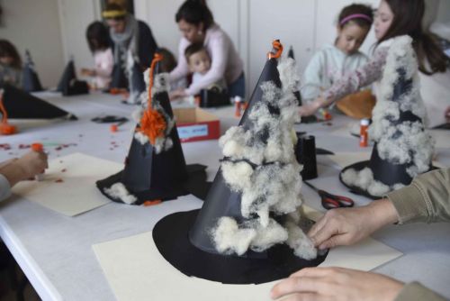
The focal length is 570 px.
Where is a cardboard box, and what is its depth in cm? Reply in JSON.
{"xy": [196, 124], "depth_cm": 151.0}
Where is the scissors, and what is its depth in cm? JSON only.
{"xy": [332, 199], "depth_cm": 109.1}
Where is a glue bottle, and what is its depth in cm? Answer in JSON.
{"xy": [38, 150], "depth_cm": 128.8}
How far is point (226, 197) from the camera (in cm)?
91.7
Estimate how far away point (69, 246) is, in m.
0.96
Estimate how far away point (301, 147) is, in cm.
120.7
